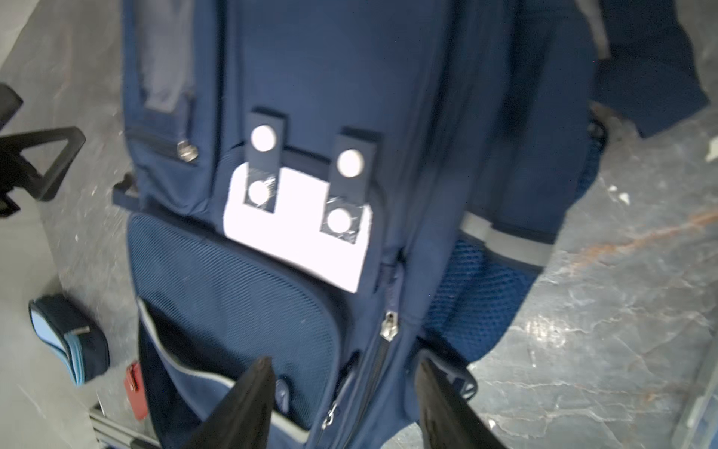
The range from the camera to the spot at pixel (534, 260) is 124 millimetres.
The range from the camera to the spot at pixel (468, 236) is 142 millimetres.
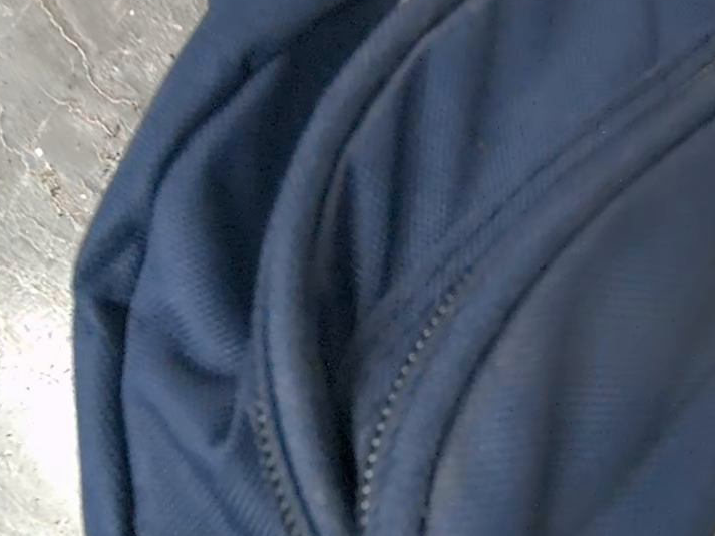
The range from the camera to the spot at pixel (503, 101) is 117 millimetres.
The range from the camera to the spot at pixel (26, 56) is 246 millimetres.
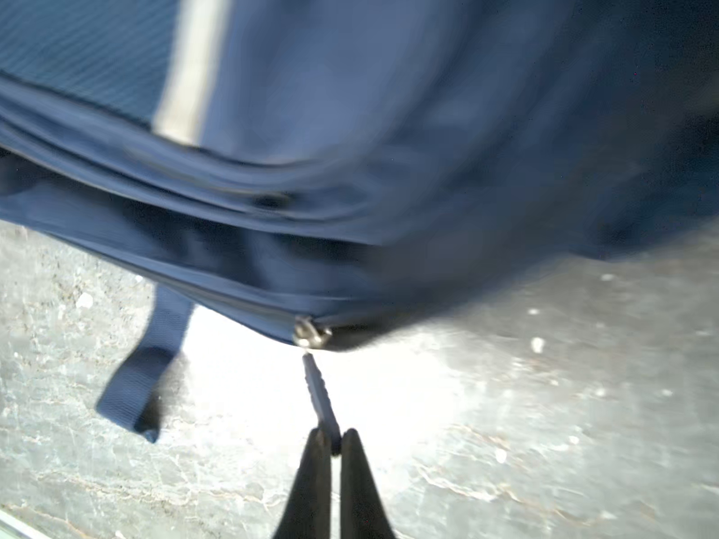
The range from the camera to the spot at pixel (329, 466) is 76 millimetres.
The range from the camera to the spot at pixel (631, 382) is 143 millimetres.
